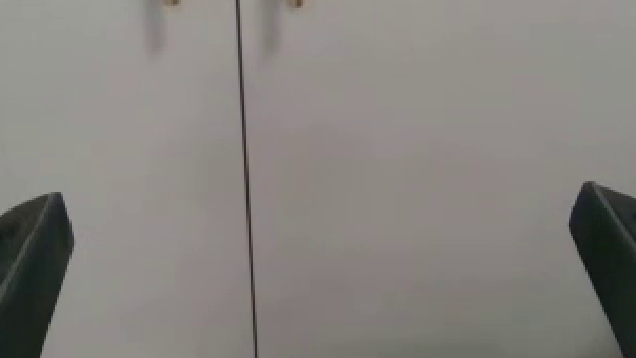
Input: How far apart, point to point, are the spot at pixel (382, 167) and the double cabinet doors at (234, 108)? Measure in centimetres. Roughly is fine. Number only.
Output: 13
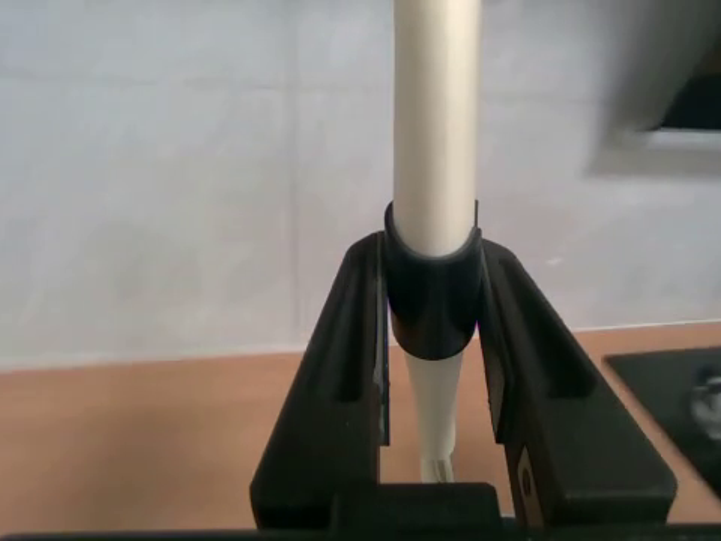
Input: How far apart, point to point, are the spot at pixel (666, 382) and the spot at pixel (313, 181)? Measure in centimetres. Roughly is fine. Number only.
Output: 62
